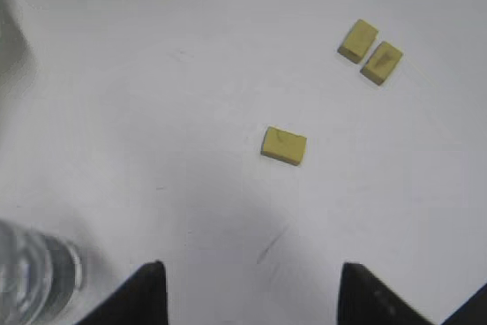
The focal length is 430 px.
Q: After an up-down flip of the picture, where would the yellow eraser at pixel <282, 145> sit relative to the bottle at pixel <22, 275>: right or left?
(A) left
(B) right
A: B
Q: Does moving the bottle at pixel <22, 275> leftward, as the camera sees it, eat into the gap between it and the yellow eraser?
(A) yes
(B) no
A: B
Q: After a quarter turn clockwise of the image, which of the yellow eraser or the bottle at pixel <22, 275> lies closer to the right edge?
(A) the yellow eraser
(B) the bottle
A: A
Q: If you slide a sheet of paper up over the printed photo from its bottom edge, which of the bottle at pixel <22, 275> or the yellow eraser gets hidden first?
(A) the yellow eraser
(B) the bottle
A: B
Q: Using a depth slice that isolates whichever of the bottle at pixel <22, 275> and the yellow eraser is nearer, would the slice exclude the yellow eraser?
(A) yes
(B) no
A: A
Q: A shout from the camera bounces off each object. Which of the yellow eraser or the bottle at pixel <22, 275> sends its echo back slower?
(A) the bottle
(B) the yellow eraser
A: B
